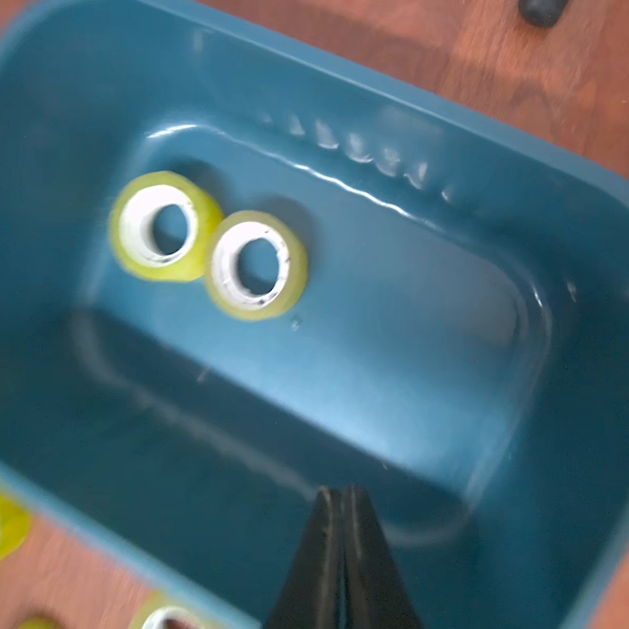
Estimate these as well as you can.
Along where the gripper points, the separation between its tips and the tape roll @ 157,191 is 106 millimeters.
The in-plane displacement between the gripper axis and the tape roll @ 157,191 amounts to 91 millimeters left and 61 millimeters up.
